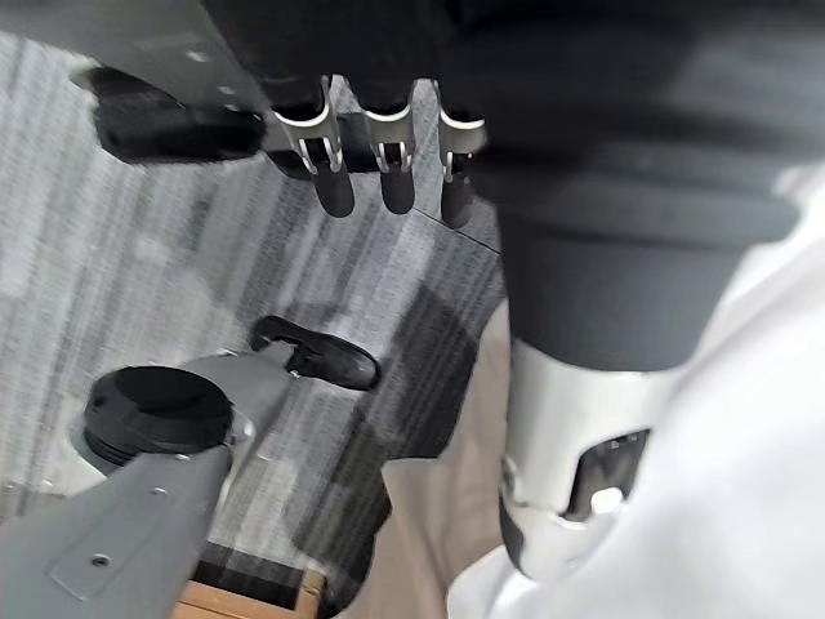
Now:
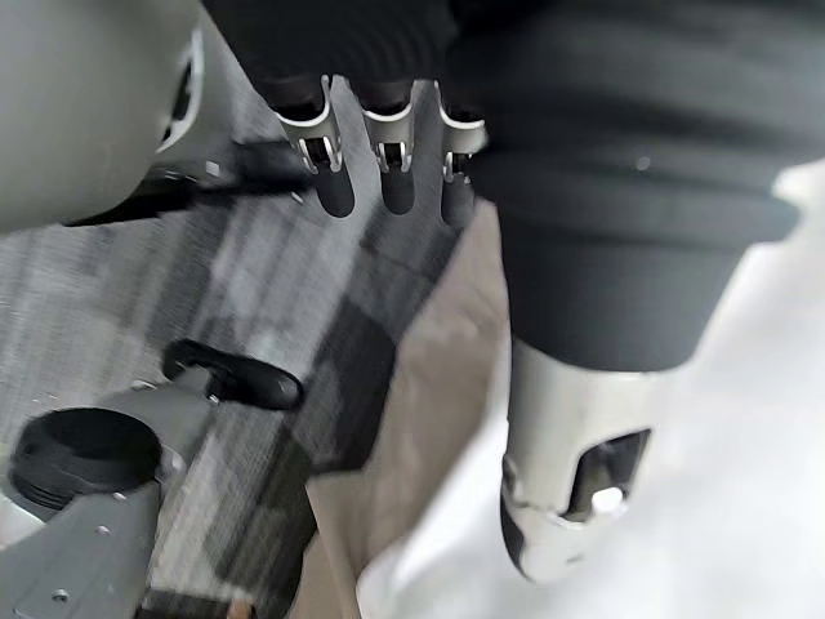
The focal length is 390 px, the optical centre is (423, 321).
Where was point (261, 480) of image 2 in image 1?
[336, 457]
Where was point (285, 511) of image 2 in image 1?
[357, 489]
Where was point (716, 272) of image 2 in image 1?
on the gripper
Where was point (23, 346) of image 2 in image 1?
[130, 314]
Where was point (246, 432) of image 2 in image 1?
[325, 409]
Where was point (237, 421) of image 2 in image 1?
[317, 397]
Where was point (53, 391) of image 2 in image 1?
[155, 358]
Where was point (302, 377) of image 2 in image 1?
[379, 357]
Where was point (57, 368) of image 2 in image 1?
[159, 336]
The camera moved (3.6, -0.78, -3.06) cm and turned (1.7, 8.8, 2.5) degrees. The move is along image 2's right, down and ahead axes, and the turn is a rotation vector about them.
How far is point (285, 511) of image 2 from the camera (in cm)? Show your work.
In image 1: (357, 489)
Lens distortion: small
With the camera's turn undone = (357, 489) rotated by (-1.7, -8.8, -2.5) degrees = (300, 514)
Disparity in x = 300 - 285 = 15 px
Pixels from centre = 300 - 423 = -123 px
Depth = (focal length · move right - pixels from centre · move ahead) / disparity = (390 · 3.6 - (-123) · (-3.06)) / 15 = (1404 - 376.38) / 15 = 1027.62 / 15 = 68.5 cm
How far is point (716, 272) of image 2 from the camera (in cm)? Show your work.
In image 1: it moves with the camera, so can't triangulate
Estimated depth ≈ 5.4 cm
